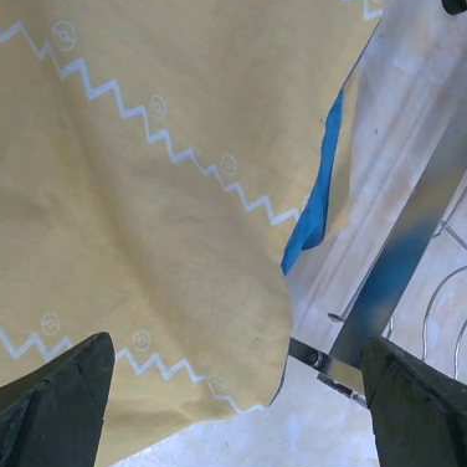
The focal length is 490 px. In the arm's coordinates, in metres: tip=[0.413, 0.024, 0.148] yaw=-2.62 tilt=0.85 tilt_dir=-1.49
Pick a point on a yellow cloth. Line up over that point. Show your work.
Yellow cloth: pixel (67, 164)
Where the gripper would land: (143, 299)
Gap right in the image ≈ -0.035 m
Gap up in the image ≈ 0.067 m
Image right, in the arm's axes = (cos(yaw), sin(yaw)) = (cos(-2.62), sin(-2.62)) = (-0.867, -0.498)
Image up, in the arm's axes = (-sin(yaw), cos(yaw)) = (0.498, -0.867)
Move = gap right * image right + gap up * image up = -0.035 * (-0.867, -0.498) + 0.067 * (0.498, -0.867) = (0.064, -0.041) m
Target = tip + move = (0.413, 0.024) + (0.064, -0.041) = (0.477, -0.017) m
Distance to move = sqrt(0.064^2 + (-0.041)^2) = 0.076 m
Lined up already (within 0.02 m)? 0.076 >= 0.02, so no
